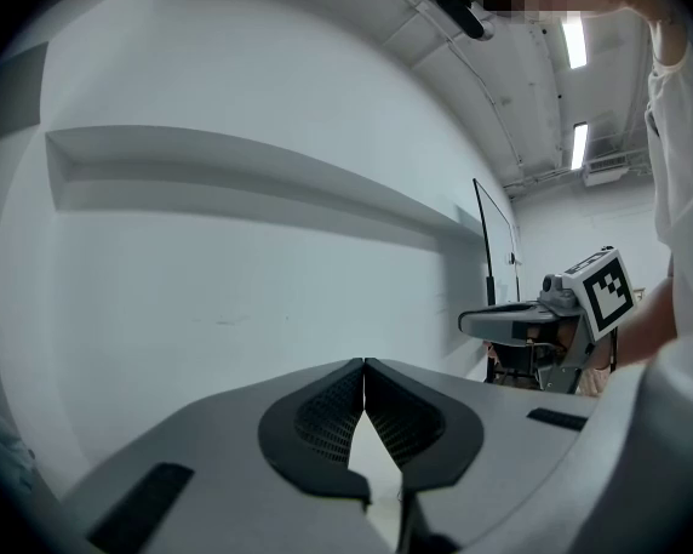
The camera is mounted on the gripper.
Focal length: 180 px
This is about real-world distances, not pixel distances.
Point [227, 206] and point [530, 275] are 211.7 inches apart.
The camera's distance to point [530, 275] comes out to 123.3 inches.
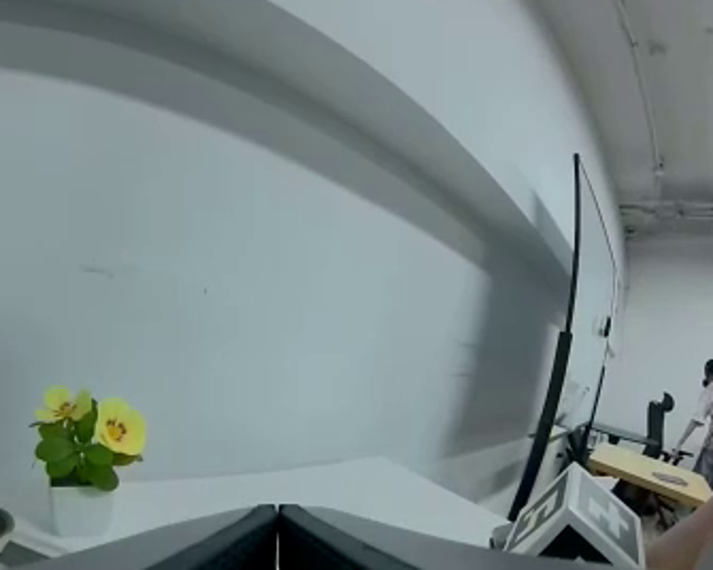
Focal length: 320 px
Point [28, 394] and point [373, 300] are 27.0 inches apart.
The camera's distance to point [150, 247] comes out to 16.5 inches.
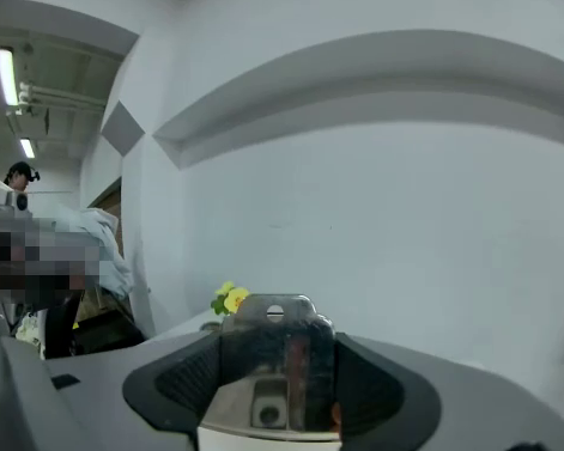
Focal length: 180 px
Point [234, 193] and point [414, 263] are 23.9 inches apart.
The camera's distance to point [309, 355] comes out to 3.1 inches.
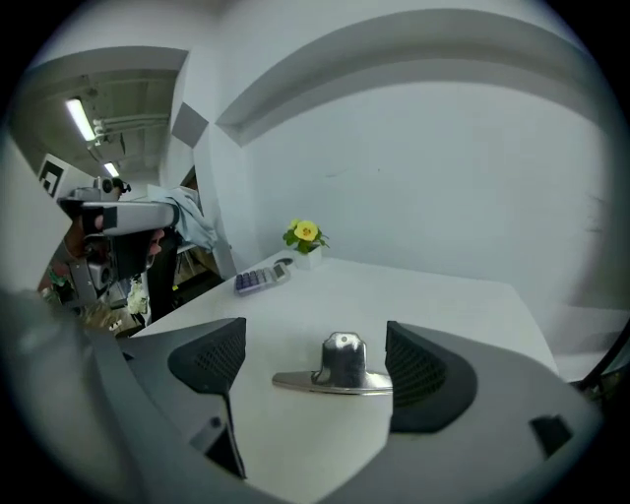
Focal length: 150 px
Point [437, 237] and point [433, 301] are 8.9 inches apart.
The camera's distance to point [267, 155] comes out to 24.8 inches.
